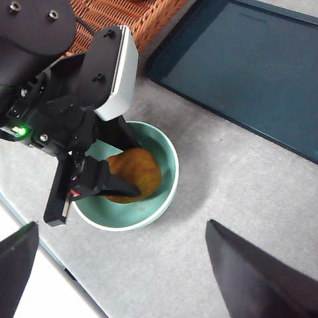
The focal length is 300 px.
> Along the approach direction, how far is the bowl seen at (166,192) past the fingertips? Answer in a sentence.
The bowl seen at (166,192) is 6.9 inches ahead.
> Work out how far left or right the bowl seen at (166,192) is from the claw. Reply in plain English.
1.8 inches to the right to line up with the bowl seen at (166,192).
